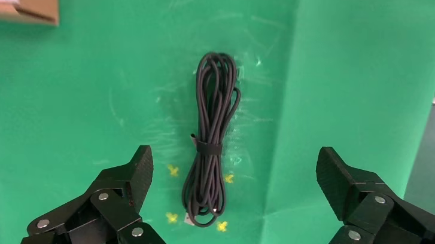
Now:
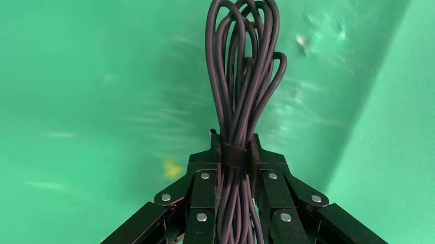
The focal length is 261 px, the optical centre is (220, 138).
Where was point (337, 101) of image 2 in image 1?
[266, 105]
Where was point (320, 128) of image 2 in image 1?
[259, 126]
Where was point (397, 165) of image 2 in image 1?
[318, 140]
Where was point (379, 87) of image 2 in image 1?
[291, 91]
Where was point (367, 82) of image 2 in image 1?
[283, 89]
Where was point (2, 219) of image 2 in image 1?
hidden
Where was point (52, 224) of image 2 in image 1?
hidden
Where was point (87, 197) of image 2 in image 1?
hidden
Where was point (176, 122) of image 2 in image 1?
[165, 140]
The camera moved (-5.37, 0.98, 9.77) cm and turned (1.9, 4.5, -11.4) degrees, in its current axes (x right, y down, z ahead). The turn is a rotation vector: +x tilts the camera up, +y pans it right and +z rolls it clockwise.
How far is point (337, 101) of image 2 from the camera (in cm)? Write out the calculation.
In image 1: (266, 105)
Lens distortion: small
Without the rotation = (266, 105) rotated by (-1.9, -4.5, 11.4) degrees = (250, 122)
Parallax in x = 250 - 337 = -87 px
Pixels from centre = 250 - 220 = 30 px
Depth = (focal length · move right - pixels from centre · move ahead) / parallax = (261 · (-5.37) - 30 · 9.77) / (-87) = (-1401.57 - 293.1) / (-87) = -1694.67 / (-87) = 19.5 cm
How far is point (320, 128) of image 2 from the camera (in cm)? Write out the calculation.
In image 1: (259, 126)
Lens distortion: small
Without the rotation = (259, 126) rotated by (-1.9, -4.5, 11.4) degrees = (239, 141)
Parallax in x = 239 - 320 = -81 px
Pixels from centre = 239 - 220 = 19 px
Depth = (focal length · move right - pixels from centre · move ahead) / parallax = (261 · (-5.37) - 19 · 9.77) / (-81) = (-1401.57 - 185.63) / (-81) = -1587.2 / (-81) = 19.6 cm
